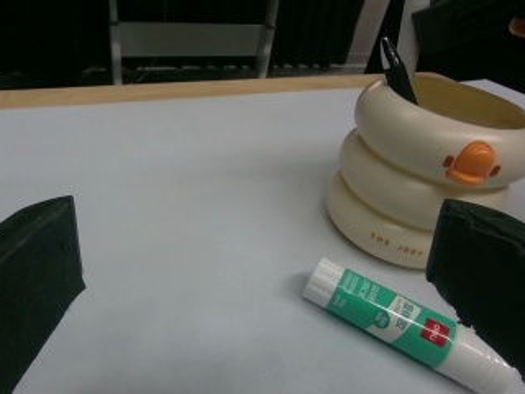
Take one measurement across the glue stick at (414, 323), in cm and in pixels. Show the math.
True size ≈ 2.4 cm
Edges: (400, 349), (423, 307)
Size in the image = √((423 − 400)² + (349 − 307)²) = 48 px
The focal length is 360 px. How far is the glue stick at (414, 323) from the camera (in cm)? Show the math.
Distance = focal length × true size ÷ size in the image = 360 × 2.4 ÷ 48 = 18.0 cm
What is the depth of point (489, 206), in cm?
19.6
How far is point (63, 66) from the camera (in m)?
1.55
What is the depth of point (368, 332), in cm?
19.1
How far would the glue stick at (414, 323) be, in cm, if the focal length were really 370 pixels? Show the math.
Distance = focal length × true size ÷ size in the image = 370 × 2.4 ÷ 48 = 18.5 cm
